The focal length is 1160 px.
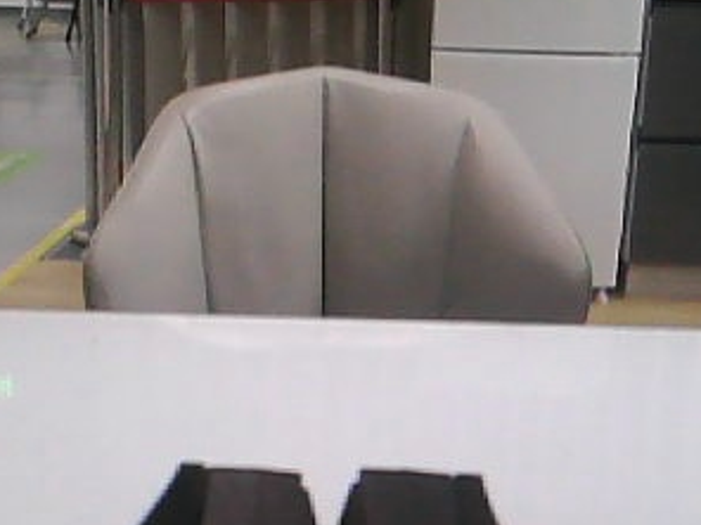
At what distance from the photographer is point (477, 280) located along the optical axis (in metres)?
1.18

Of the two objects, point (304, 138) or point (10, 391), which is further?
point (304, 138)

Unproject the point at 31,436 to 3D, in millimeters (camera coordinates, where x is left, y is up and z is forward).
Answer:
(198, -108, 717)

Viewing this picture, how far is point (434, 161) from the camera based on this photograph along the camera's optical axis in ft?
3.97

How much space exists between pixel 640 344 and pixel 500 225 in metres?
0.29

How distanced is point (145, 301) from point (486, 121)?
403 millimetres

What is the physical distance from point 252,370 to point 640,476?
0.956ft

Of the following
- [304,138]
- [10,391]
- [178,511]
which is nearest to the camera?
[178,511]

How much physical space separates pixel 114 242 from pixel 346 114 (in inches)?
11.49

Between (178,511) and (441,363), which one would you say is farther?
(441,363)

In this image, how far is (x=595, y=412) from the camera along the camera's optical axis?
30.42 inches

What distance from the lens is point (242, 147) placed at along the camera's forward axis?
120.9 centimetres

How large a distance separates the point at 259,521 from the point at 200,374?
73.1 cm

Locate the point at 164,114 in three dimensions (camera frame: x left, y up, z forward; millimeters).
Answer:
(198, 157, 1237)

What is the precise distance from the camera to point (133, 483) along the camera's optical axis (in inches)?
25.95

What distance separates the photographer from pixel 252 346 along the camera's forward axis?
2.913 feet

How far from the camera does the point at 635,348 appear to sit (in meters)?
0.90

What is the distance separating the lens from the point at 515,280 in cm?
115.4

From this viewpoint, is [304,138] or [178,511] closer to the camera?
[178,511]

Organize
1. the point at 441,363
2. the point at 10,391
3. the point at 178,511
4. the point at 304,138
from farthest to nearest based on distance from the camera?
the point at 304,138 > the point at 441,363 > the point at 10,391 > the point at 178,511

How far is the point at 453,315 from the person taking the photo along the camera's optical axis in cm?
119.5

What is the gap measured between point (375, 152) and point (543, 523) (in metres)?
0.66

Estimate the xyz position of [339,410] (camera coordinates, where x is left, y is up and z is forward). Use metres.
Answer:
(0.007, -0.098, 0.769)
